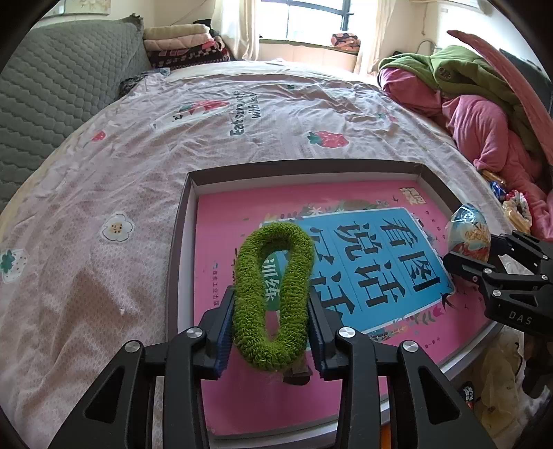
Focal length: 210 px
**Distance of the shallow box at pixel (180, 241) relative to the spot at pixel (117, 257)?
Options: 10.0 cm | 6.8 cm | 3.2 cm | 4.7 cm**
6.8 cm

**Tell me which of the spot at pixel (117, 257) and the bed at pixel (138, 137) sits nearer to the lens.
Options: the spot at pixel (117, 257) | the bed at pixel (138, 137)**
the spot at pixel (117, 257)

**I'd like the distance from the camera to the shallow box at pixel (180, 241).
Options: 24.0 cm | 14.8 cm**
14.8 cm

**What distance separates the spot at pixel (239, 62) from the camera?
Options: 39.3 cm | 105.7 cm | 64.5 cm | 173.4 cm**
105.7 cm

**The spot at pixel (187, 102) farther than the spot at pixel (230, 293) by?
Options: 55.1 cm | 15.3 cm | 29.0 cm**
29.0 cm

**Next, the distance between the bed at pixel (138, 137) and the spot at pixel (238, 93).
Options: 28.5 cm | 13.2 cm**
28.5 cm

**Need depth of the spot at pixel (339, 272) from the camera.
Options: 16.0 cm | 32.7 cm | 7.8 cm | 3.8 cm**
16.0 cm

**What's farther from the viewpoint: the spot at pixel (390, 72) or the spot at pixel (238, 93)?
Options: the spot at pixel (390, 72) | the spot at pixel (238, 93)**
the spot at pixel (390, 72)

